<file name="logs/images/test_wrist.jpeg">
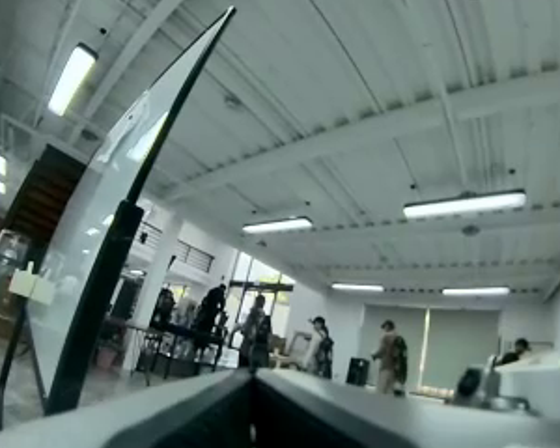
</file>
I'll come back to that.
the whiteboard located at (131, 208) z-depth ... 0.34 meters
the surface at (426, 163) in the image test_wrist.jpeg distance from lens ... 2.55 meters
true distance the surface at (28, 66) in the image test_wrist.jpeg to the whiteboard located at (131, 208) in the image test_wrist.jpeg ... 3.32 meters
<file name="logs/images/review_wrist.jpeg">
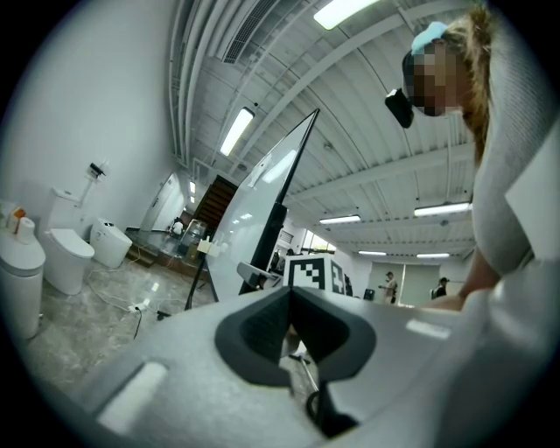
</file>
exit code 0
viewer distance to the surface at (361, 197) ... 2.58 meters
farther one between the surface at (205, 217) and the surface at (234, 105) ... the surface at (205, 217)
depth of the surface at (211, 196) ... 3.84 meters
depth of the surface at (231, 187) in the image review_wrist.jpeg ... 3.83 meters
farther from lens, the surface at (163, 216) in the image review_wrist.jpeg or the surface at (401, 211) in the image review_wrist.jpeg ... the surface at (163, 216) in the image review_wrist.jpeg
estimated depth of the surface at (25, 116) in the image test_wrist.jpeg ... 2.73 meters
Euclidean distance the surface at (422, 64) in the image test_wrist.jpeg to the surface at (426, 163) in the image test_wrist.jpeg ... 1.08 meters
